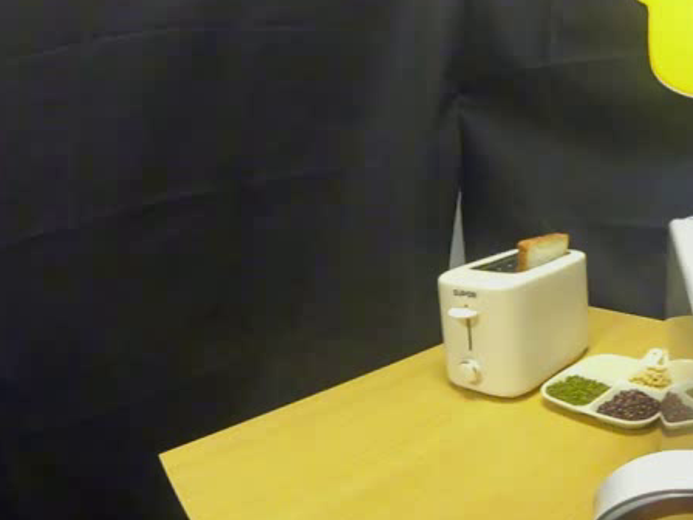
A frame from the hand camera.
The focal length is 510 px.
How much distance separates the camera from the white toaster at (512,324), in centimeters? 55.1 centimeters, roughly.
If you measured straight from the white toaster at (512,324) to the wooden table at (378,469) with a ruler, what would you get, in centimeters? Around 24.1 centimeters, point to point.
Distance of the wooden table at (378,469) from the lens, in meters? Its depth is about 0.474 meters.
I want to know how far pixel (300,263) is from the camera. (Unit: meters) Somewhere near 1.025 meters.
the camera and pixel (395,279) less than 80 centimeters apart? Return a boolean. false
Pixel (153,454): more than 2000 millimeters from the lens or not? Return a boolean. false
